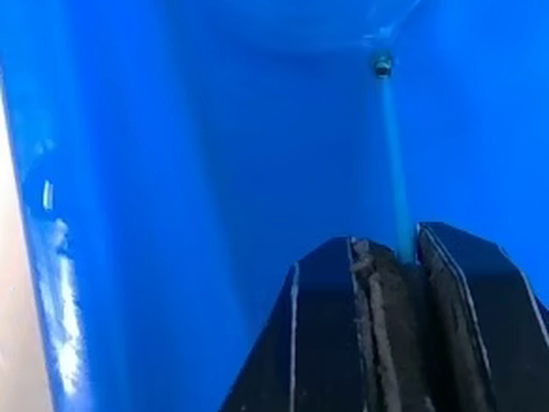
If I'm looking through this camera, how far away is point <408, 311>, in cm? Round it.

About 7 cm

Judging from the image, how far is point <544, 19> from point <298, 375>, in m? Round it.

About 0.12 m

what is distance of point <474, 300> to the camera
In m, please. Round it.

About 0.07 m

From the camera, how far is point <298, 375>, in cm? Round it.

About 6 cm

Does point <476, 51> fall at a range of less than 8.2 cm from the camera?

No

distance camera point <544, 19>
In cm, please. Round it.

About 15 cm

